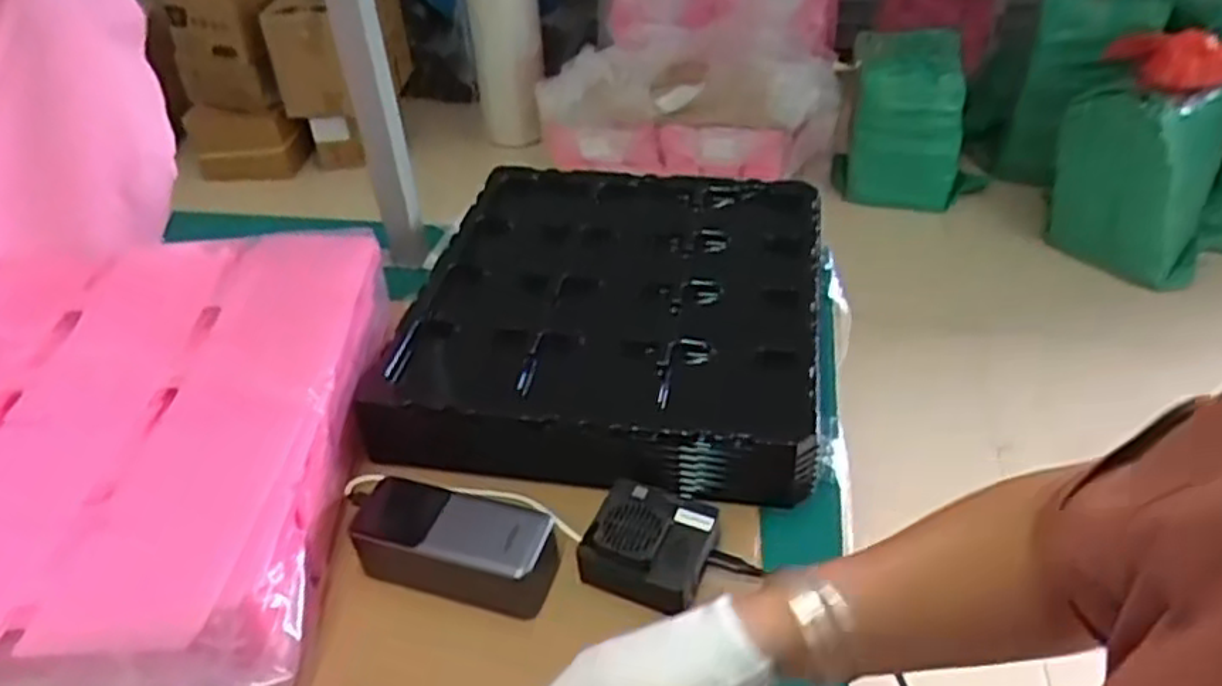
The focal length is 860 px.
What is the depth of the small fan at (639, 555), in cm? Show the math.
Edge pixels: (591, 522), (706, 567)
Physical size ≈ 8.1 cm
Size in pixels = √((706 − 591)² + (567 − 522)²) = 123 px
Distance from the camera = focal length × physical size / size in pixels = 860 × 8.1 / 123 = 56.6 cm
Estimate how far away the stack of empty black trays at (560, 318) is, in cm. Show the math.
Edge pixels: (357, 385), (816, 382)
Physical size ≈ 39.4 cm
Size in pixels = √((816 − 357)² + (385 − 382)²) = 459 px
Distance from the camera = focal length × physical size / size in pixels = 860 × 39.4 / 459 = 73.8 cm
